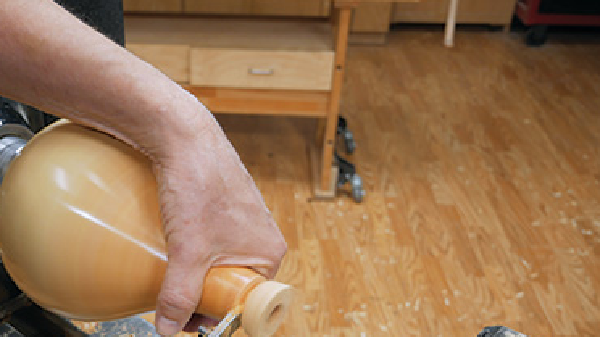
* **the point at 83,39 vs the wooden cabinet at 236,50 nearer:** The point at 83,39
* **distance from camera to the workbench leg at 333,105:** 303 centimetres
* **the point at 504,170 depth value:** 330 centimetres
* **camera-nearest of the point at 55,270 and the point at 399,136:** The point at 55,270
